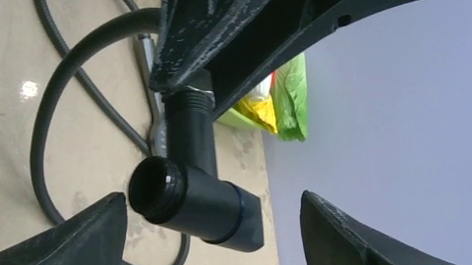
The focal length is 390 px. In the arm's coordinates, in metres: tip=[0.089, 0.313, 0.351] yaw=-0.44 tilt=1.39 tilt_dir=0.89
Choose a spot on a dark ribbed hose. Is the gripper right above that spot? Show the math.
Dark ribbed hose: at (142, 21)
Spot straight below the gripper: (212, 198)
Gap right in the picture ~ -0.012 m
Gap up in the picture ~ 0.100 m
Picture right, in the arm's axes = (cos(yaw), sin(yaw)) = (cos(-0.44), sin(-0.44)) = (0.905, -0.426)
Picture up, in the arm's axes = (-sin(yaw), cos(yaw)) = (0.426, 0.905)
Move = gap right * picture right + gap up * picture up = -0.012 * (0.905, -0.426) + 0.100 * (0.426, 0.905) = (0.032, 0.096) m
Goal = tip + move = (0.089, 0.313) + (0.032, 0.096) = (0.121, 0.409) m
Length of the move = sqrt(0.032**2 + 0.096**2) = 0.101 m
Lined up (within 0.02 m)? 0.101 >= 0.02, so no
